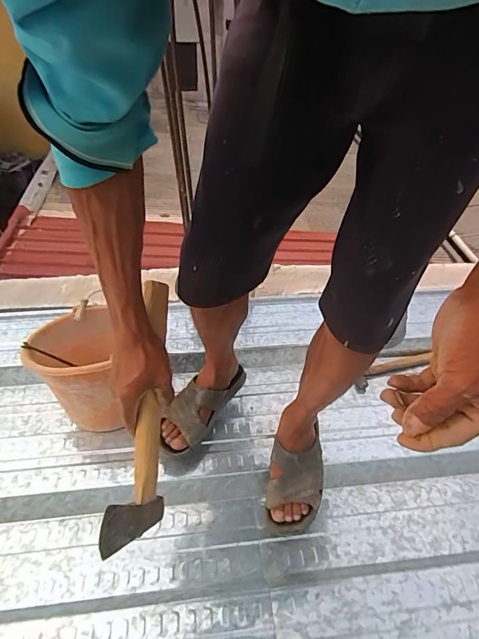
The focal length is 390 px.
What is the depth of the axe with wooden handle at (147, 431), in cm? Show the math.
Endpoints: (161, 282), (110, 557)
Physical size ~ 36.9 cm
Size in the image = sqrt((161 - 110)**2 + (557 - 282)**2) = 280 px
Distance = focal length * physical size / size in the image = 390 * 36.9 / 280 = 51.4 cm
